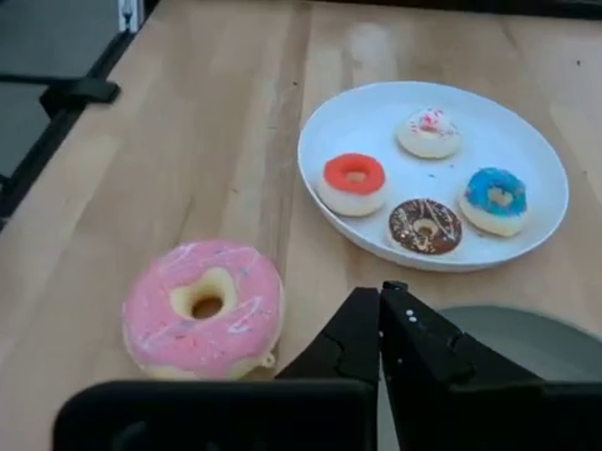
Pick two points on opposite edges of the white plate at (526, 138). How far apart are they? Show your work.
Actual size ≈ 18.9 cm
Edges: (297, 152), (569, 201)
Apparent size = √((569 - 297)² + (201 - 152)²) = 276 px
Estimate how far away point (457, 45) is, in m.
0.456
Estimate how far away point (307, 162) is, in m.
0.292
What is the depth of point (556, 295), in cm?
24.9
